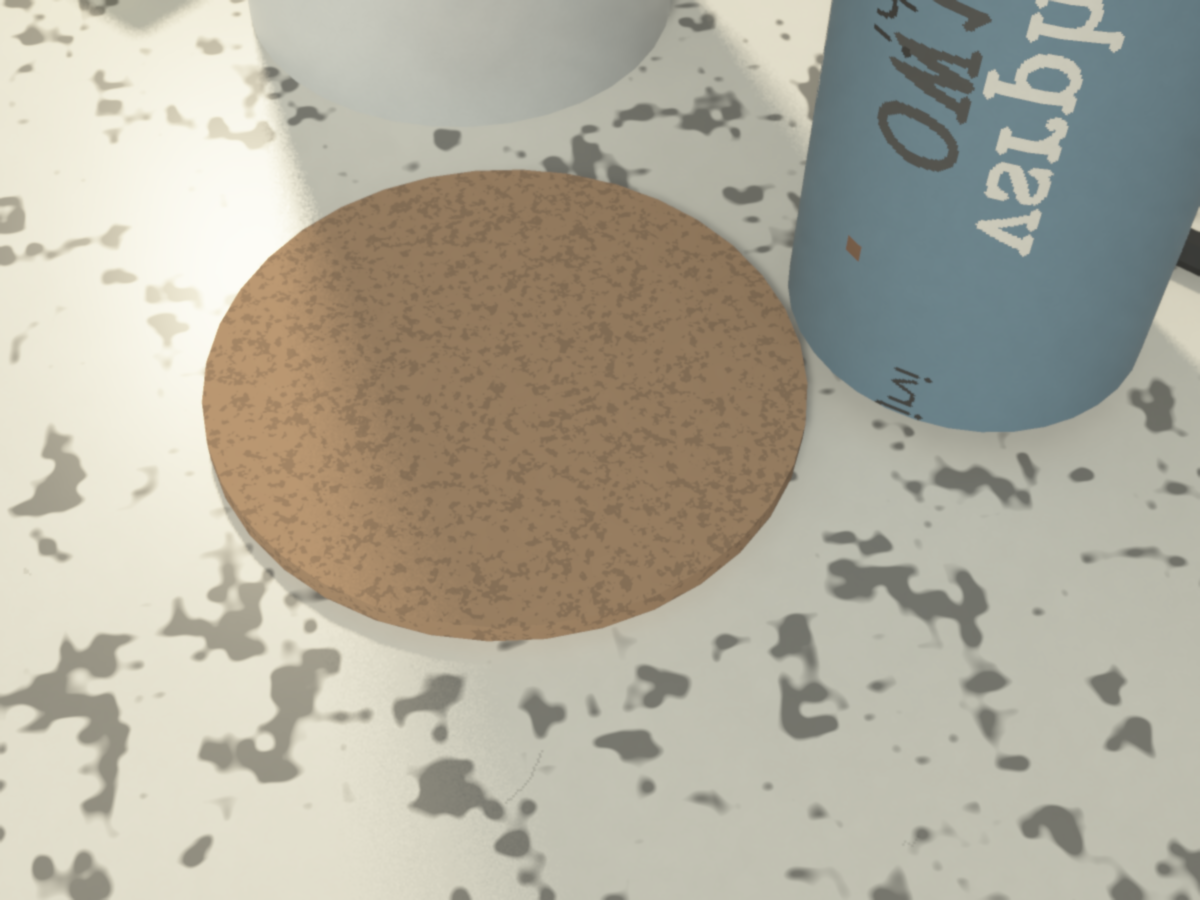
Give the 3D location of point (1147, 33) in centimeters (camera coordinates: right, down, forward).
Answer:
(6.9, -5.3, 21.5)

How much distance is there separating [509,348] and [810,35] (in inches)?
4.28

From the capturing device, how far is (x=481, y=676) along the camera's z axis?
252mm

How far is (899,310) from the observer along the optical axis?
0.262m

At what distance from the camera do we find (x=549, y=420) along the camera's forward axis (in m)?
0.278

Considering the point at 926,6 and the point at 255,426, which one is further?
the point at 255,426

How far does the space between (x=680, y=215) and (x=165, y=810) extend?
139mm

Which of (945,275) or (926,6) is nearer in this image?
(926,6)

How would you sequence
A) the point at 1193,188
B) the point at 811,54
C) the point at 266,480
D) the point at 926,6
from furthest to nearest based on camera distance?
the point at 811,54 > the point at 266,480 > the point at 1193,188 > the point at 926,6

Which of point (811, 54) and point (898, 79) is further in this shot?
point (811, 54)

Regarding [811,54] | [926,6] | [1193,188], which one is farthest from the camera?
[811,54]

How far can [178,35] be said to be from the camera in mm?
344

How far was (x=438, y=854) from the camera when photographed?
0.234 m

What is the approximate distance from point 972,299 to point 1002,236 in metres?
0.014

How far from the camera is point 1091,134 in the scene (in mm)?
228

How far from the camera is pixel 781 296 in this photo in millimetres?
303

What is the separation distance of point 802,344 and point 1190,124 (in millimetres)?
83

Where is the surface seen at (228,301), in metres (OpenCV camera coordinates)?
(-0.065, -0.026, 0.299)

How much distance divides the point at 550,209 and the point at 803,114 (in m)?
0.059

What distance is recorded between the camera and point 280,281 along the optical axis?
29.6 cm

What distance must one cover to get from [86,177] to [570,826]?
0.523 feet

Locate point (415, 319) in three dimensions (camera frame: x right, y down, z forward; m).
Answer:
(-0.032, -0.022, 0.292)

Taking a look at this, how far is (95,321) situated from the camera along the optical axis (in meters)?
0.295
